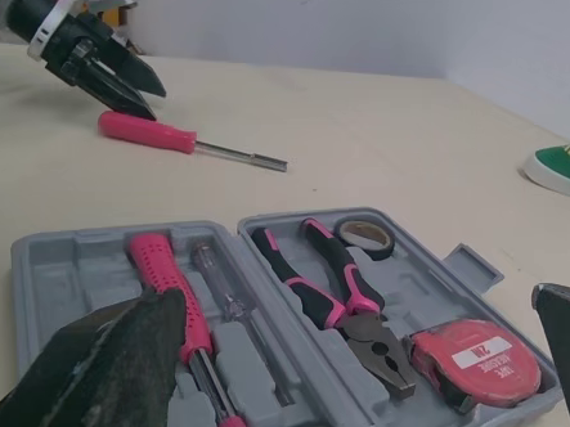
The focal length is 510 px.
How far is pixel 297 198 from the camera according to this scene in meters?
0.430

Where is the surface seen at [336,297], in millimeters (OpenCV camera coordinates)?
(30, 50, 295)

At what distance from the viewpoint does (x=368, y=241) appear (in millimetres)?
360

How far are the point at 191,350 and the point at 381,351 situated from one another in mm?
97

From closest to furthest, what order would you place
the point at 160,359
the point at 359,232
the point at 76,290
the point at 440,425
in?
the point at 160,359 → the point at 440,425 → the point at 76,290 → the point at 359,232

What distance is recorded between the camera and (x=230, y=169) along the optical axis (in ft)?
1.504

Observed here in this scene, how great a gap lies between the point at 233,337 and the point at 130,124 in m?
0.280

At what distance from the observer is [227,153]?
1.571ft

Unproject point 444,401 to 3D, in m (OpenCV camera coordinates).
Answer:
(0.079, 0.093, 0.238)

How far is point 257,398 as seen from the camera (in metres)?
0.218

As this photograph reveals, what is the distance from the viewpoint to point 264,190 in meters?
0.432

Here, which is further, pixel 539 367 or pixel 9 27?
pixel 9 27

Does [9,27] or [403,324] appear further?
[9,27]

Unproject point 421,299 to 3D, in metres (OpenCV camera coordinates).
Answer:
(0.084, 0.053, 0.304)

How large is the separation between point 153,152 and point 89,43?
112 millimetres

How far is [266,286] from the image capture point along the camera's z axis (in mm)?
284

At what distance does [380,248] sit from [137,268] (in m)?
0.159

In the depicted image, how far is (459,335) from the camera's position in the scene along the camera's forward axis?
264 millimetres

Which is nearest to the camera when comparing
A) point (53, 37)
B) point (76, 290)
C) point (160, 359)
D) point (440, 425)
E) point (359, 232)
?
point (160, 359)

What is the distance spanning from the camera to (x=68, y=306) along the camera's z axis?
26.3cm

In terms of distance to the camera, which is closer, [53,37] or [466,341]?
[466,341]

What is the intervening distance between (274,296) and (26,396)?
220 millimetres
